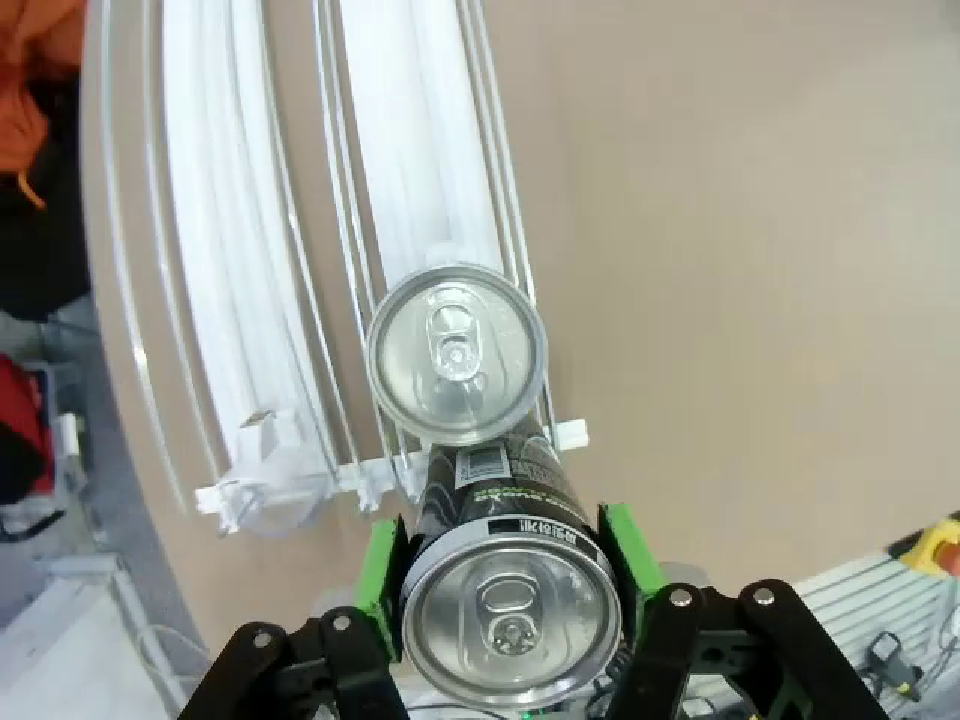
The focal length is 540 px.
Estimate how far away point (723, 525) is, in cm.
35.1
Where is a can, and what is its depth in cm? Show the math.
Pixel: (507, 593)
Edges: (403, 603), (596, 543)
Size in pixels = √((596 − 403)² + (603 − 543)²) = 202 px
Real size ≈ 4.7 cm
Distance = focal length × real size / size in pixels = 540 × 4.7 / 202 = 12.6 cm
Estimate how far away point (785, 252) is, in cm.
31.4
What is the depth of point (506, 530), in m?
0.122
